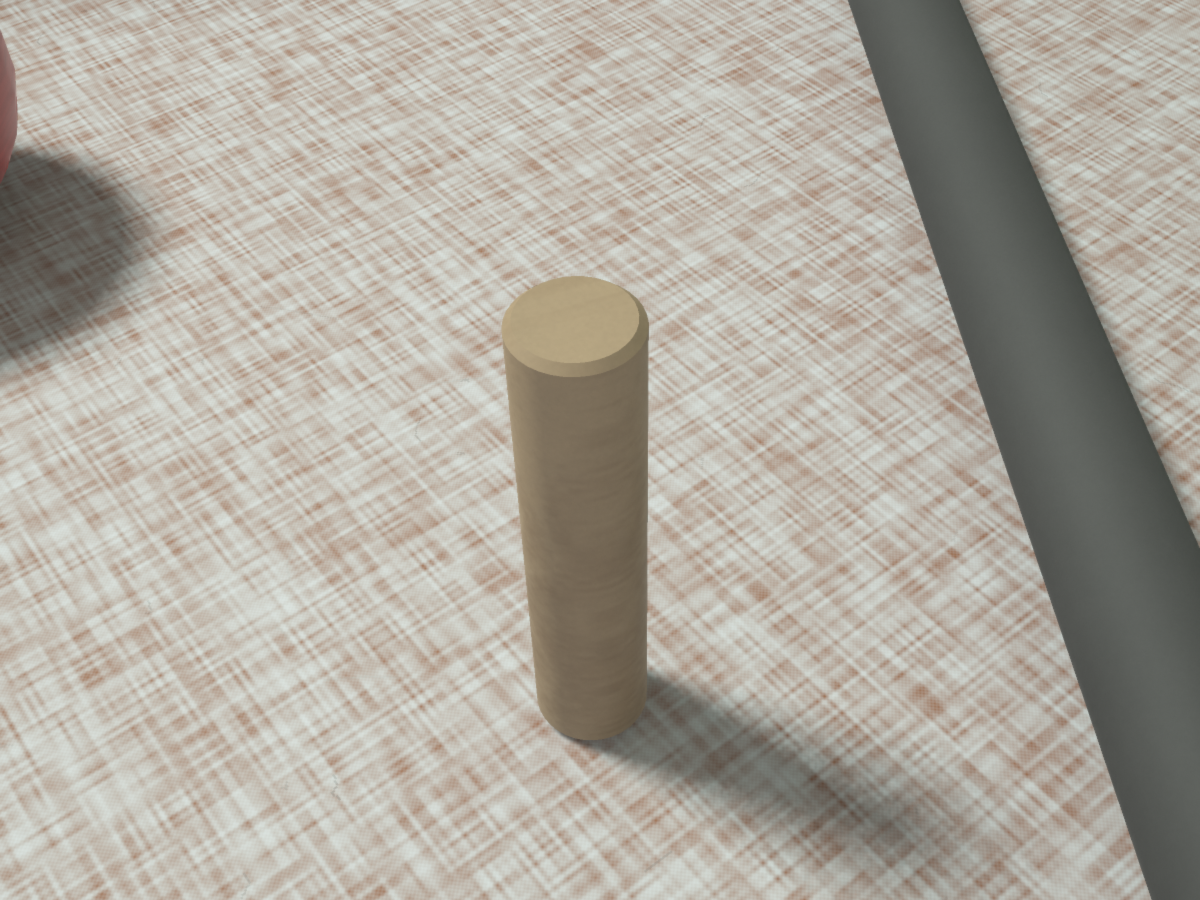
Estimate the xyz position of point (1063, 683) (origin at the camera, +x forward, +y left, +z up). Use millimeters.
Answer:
(239, -77, -39)

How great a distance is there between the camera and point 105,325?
304mm

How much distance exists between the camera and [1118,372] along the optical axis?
25.7 centimetres

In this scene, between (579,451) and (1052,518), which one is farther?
(1052,518)

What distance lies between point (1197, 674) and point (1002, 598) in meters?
0.045

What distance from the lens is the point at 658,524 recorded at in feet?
0.865

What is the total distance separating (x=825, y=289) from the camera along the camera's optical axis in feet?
1.006

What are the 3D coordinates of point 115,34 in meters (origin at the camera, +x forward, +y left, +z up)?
(0.382, 0.129, 0.111)

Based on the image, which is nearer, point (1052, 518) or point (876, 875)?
point (876, 875)

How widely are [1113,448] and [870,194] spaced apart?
109 millimetres

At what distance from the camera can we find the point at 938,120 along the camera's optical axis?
30.7cm

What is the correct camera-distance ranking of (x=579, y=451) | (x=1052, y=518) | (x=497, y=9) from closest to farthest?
(x=579, y=451) < (x=1052, y=518) < (x=497, y=9)

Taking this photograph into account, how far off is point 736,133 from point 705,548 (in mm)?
128

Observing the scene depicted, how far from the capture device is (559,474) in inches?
7.27

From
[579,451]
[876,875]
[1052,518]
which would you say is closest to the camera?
[579,451]

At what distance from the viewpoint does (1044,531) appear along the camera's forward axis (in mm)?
240

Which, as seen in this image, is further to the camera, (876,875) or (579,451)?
(876,875)

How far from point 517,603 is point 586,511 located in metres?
0.067

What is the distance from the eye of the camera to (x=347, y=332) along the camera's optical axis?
0.986 feet

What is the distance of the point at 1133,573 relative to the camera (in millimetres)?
223

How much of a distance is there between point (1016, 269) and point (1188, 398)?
0.045 m

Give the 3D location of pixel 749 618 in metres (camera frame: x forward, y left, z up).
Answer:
(0.249, -0.026, -0.029)

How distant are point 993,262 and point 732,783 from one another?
11.5cm
